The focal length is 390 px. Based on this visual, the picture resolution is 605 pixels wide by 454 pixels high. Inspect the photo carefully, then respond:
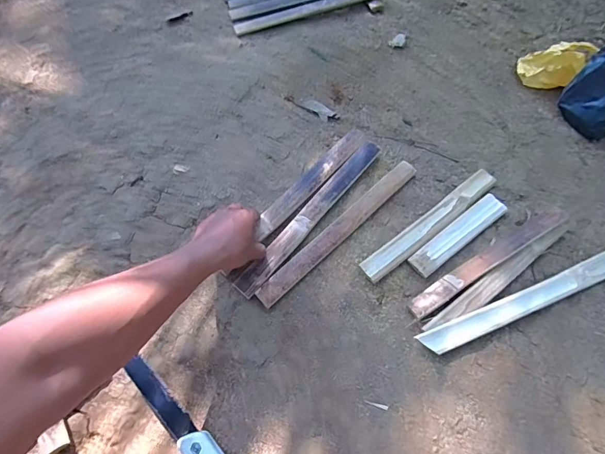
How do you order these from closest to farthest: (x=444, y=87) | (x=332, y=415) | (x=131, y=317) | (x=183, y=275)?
(x=131, y=317) < (x=183, y=275) < (x=332, y=415) < (x=444, y=87)

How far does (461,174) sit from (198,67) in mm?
581

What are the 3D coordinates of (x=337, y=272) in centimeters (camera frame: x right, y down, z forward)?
(5.5, 7.1, 61.8)

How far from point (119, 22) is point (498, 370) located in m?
1.053

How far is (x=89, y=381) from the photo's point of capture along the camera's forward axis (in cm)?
30.9

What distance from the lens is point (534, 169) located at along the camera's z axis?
0.709 meters

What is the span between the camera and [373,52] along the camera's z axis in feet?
2.810

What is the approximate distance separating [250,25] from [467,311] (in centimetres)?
76.0

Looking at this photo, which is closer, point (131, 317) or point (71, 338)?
point (71, 338)

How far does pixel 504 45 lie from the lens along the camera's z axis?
0.870 metres

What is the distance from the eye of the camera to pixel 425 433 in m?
0.515

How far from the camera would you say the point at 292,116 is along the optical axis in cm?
77.3

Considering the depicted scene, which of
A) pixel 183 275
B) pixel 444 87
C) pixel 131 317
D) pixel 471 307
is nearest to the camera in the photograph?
pixel 131 317

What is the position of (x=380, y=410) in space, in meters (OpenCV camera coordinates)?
(0.104, 0.246, 0.528)

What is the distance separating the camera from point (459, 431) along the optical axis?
1.698 feet

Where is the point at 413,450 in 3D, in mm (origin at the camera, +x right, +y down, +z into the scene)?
(143, 286, 506)

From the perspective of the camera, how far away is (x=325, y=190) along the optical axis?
2.180ft

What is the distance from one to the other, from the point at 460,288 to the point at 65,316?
50.4cm

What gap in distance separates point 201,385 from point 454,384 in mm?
356

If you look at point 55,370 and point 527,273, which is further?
point 527,273

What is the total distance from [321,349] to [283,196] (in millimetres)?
256

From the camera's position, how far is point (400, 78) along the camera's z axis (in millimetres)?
814

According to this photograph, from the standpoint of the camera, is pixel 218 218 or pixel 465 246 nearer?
pixel 218 218
